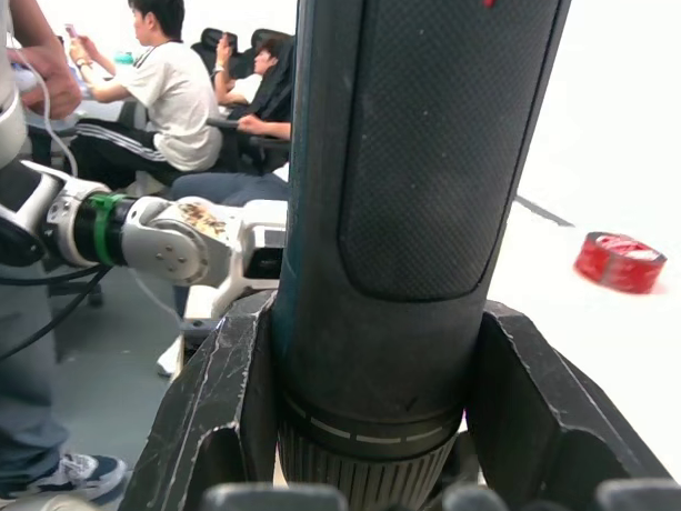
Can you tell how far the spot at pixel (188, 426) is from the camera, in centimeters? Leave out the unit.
5.8
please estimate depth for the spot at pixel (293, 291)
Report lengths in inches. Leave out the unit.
2.8
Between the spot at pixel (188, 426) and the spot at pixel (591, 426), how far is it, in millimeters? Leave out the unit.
54
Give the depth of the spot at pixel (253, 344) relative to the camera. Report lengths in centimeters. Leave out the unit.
7.0
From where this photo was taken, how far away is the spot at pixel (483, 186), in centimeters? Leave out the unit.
6.1
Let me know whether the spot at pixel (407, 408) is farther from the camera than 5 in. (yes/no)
No
